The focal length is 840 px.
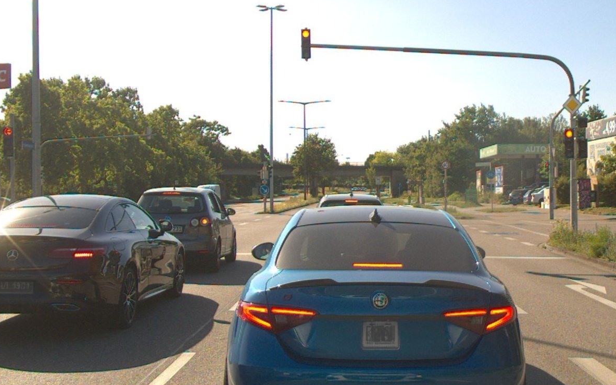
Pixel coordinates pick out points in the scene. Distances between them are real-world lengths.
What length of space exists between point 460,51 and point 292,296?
68.3ft

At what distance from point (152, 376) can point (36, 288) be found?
228 centimetres

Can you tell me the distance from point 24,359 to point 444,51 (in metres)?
18.6

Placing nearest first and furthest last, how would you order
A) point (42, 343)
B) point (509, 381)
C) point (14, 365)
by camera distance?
point (509, 381) → point (14, 365) → point (42, 343)

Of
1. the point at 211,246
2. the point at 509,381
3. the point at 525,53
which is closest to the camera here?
the point at 509,381

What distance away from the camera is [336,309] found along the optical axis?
14.9ft

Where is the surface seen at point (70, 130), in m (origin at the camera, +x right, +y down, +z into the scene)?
(-20.10, -5.03, 73.27)

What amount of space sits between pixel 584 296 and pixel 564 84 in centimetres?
1291

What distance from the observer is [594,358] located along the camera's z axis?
7.75 meters

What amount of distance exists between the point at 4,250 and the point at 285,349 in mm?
5158

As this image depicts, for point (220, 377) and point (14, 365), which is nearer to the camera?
point (220, 377)

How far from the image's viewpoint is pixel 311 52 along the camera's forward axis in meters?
24.4

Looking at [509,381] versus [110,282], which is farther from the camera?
[110,282]

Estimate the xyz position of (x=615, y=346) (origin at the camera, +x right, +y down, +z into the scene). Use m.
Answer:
(3.17, 1.52, 8.44)

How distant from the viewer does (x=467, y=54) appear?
80.2 ft

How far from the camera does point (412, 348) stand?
15.0ft

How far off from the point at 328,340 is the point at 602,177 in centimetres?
5765

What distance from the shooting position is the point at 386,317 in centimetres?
459

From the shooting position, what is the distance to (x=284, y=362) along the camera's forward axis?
452 cm

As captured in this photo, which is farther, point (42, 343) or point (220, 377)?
point (42, 343)

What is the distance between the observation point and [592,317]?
34.8 feet

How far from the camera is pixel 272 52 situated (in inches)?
2433

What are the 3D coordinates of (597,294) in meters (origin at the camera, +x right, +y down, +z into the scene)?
(4.59, 1.54, 13.04)
